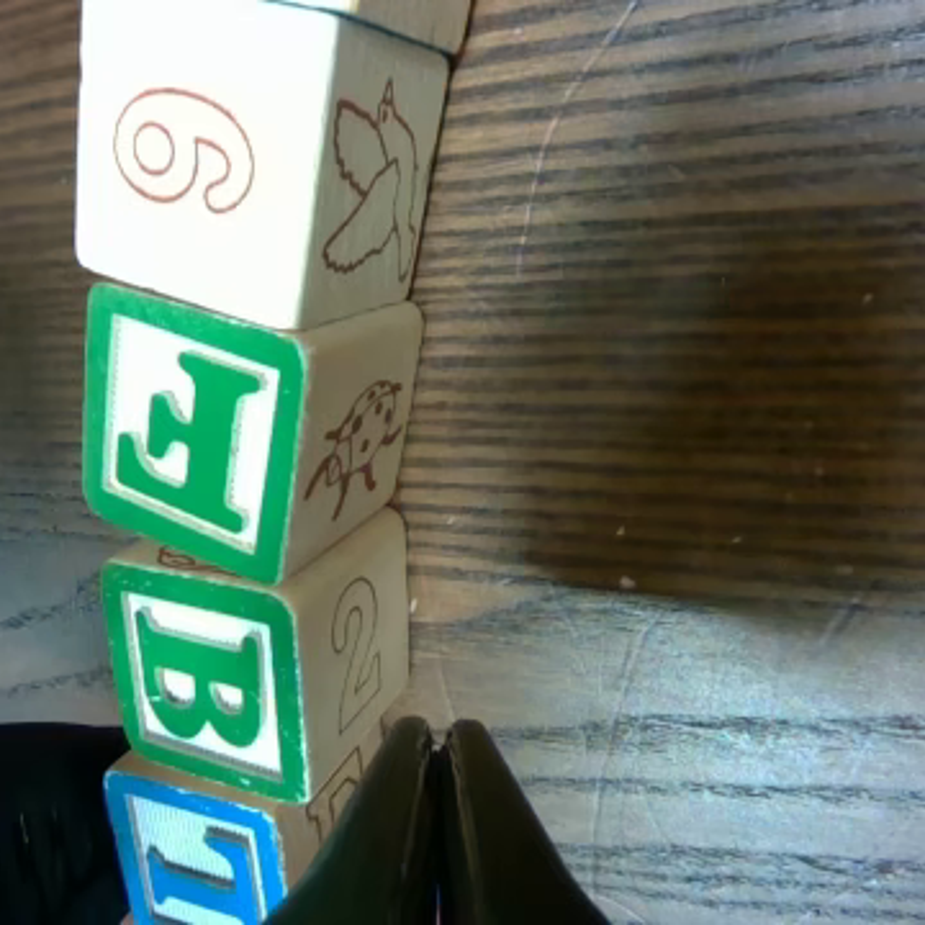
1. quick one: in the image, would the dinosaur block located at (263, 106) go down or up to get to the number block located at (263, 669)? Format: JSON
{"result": "down"}
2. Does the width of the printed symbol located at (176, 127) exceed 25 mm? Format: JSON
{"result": false}
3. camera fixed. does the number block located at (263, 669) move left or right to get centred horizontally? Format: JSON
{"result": "right"}
